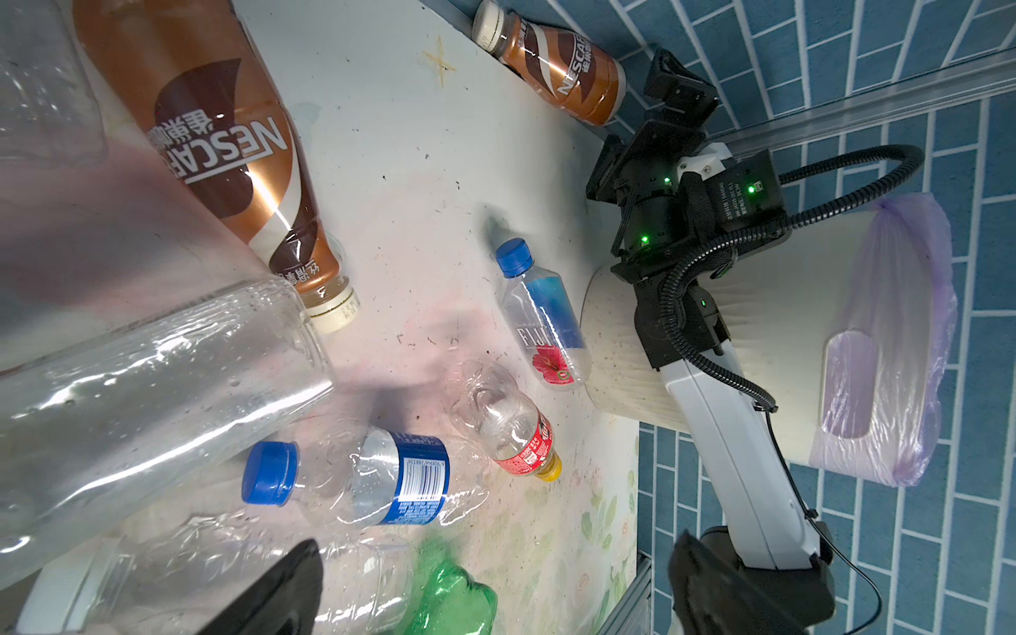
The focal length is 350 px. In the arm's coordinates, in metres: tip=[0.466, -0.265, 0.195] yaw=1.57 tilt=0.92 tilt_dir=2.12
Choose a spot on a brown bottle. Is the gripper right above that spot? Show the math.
Brown bottle: at (171, 51)
Where the gripper would land: (279, 439)
Error right in the picture: about -0.044 m
Error up in the picture: about 0.154 m
Picture right, in the arm's axes = (cos(yaw), sin(yaw)) = (cos(1.57), sin(1.57)) = (0.001, 1.000)
Picture up, in the arm's axes = (-sin(yaw), cos(yaw)) = (-1.000, 0.001)
Move = error right * picture right + error up * picture up = -0.044 * (0.001, 1.000) + 0.154 * (-1.000, 0.001) = (-0.154, -0.044) m
Goal = tip + move = (0.466, -0.265) + (-0.154, -0.044) = (0.312, -0.309) m
Distance to move = sqrt((-0.154)^2 + (-0.044)^2) = 0.160 m
Lined up (within 0.02 m)? 0.160 >= 0.02, so no
